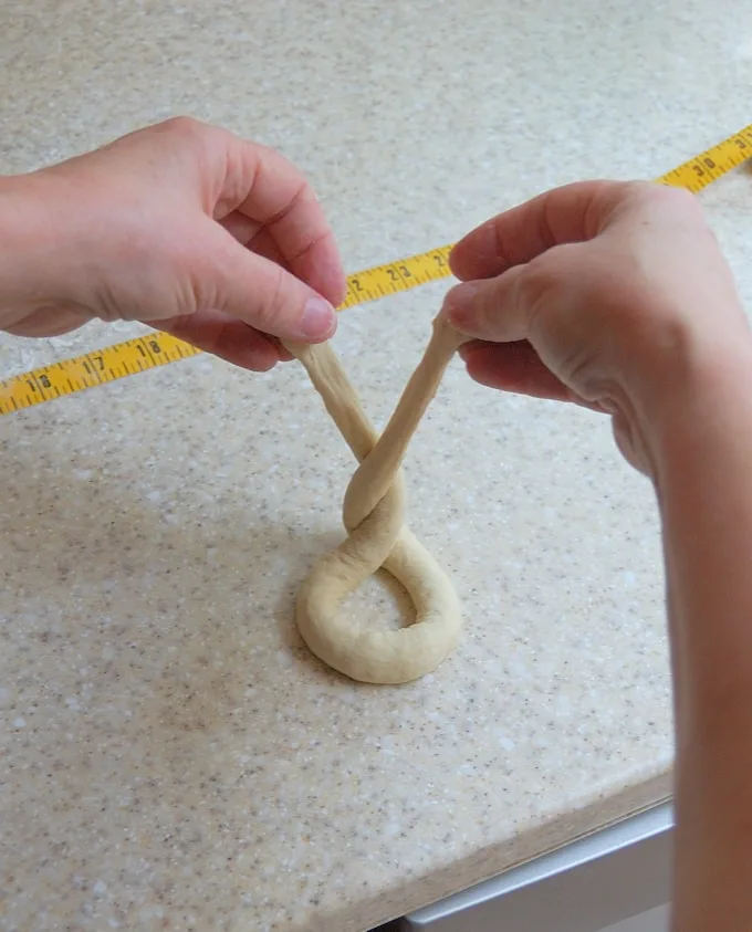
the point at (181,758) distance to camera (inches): 21
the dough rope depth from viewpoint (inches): 22
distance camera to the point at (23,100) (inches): 30
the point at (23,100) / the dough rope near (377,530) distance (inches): 13
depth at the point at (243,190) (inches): 22
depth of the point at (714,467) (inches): 16
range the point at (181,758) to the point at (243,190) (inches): 9
